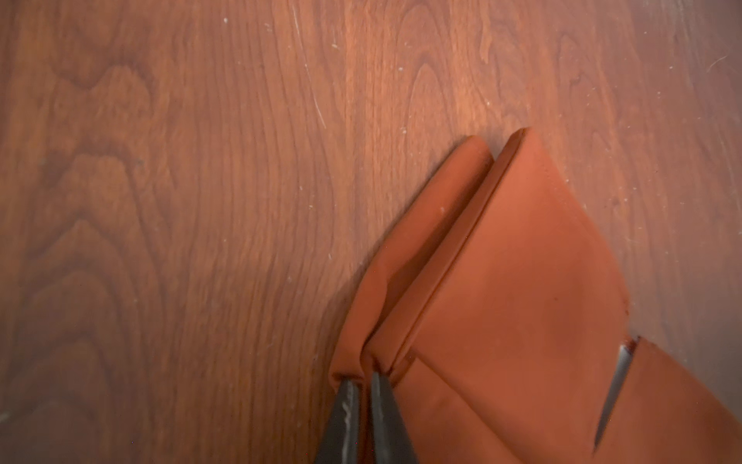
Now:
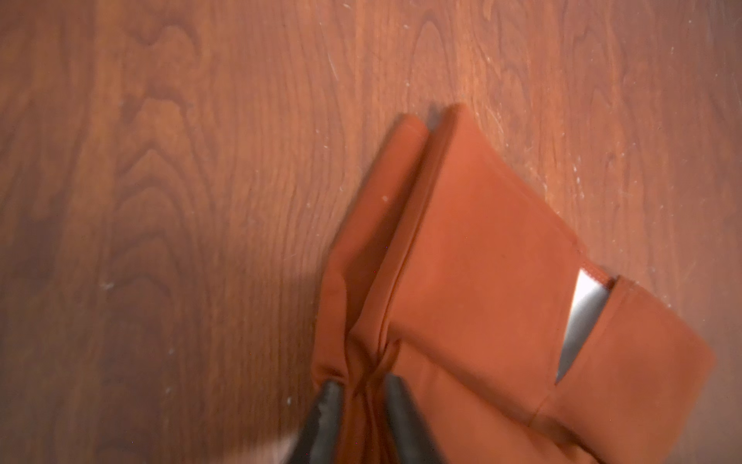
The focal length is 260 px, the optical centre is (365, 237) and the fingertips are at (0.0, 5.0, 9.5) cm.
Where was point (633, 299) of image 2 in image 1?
[656, 363]
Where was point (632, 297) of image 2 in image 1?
[655, 362]
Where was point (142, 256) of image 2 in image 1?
[58, 367]
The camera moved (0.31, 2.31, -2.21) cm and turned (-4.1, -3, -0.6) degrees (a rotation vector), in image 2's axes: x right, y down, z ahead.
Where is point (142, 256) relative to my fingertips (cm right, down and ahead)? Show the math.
Match in image 1: (58, 367)
Lens distortion: small
Without the rotation = (58, 367) rotated by (4.1, 3, 0.6) degrees = (96, 335)
Shift in y = 335 − 256 = 79 px
Pixels from centre = 335 − 237 = 98 px
Depth = (focal length × move down − pixels from centre × move ahead) ÷ shift = (260 × 2.31 − 98 × (-2.21)) ÷ 79 = (600.6 − (-216.58)) ÷ 79 = 817.18 ÷ 79 = 10.3 cm
Right of the camera = (x − centre x) × depth ÷ focal length = (142 − 365) × 10.3 ÷ 260 = -8.8 cm
Down from the camera = (y − centre y) × depth ÷ focal length = (256 − 237) × 10.3 ÷ 260 = 0.8 cm
Offset = (right, down, depth) − fingertips = (-8.8, 0.8, 10.3) − (0.0, 5.0, 9.5) = (-8.8, -4.2, 0.8) cm
Between the fingers? no
